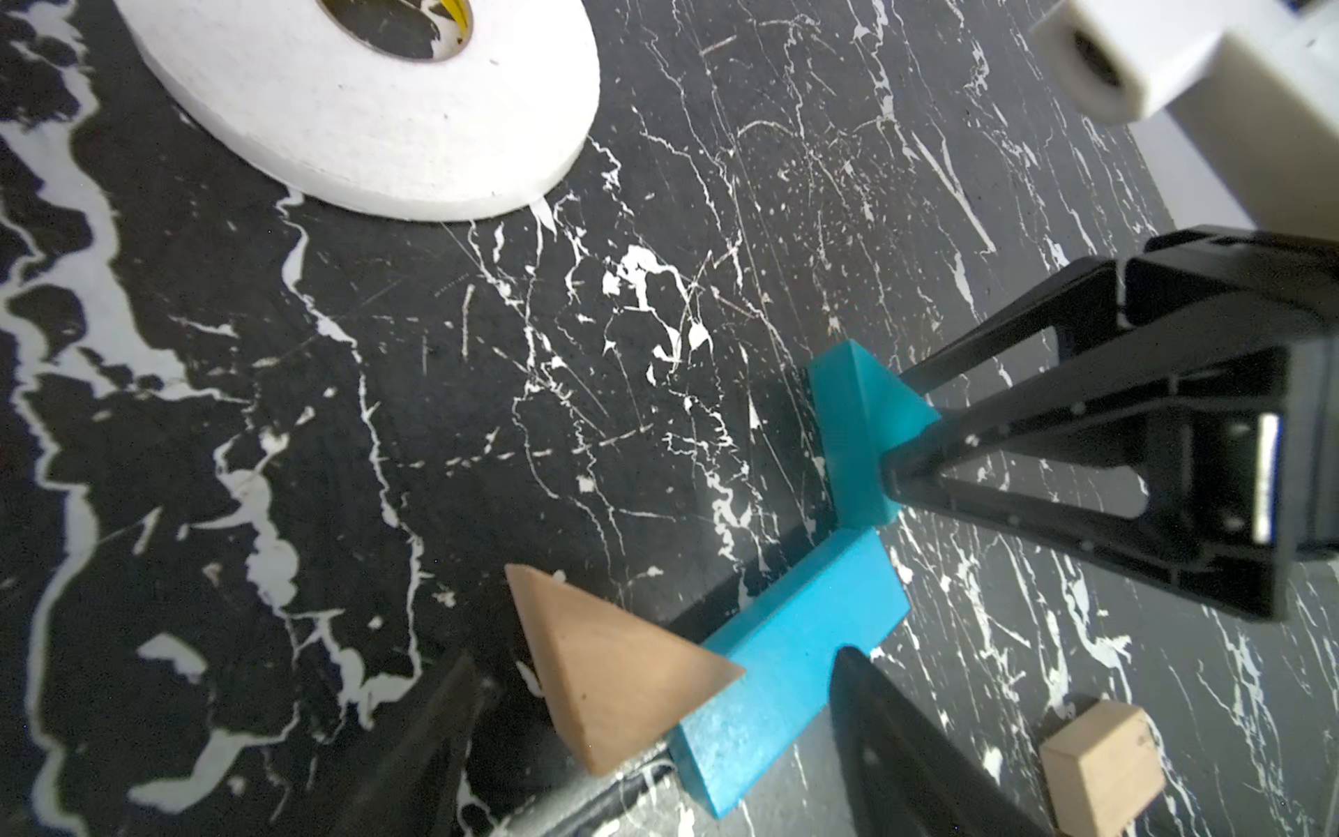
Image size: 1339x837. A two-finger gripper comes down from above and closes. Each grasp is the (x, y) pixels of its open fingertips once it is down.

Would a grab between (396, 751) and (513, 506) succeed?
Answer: No

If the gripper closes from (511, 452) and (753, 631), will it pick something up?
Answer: No

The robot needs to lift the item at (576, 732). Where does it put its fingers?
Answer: [[540, 798], [628, 564]]

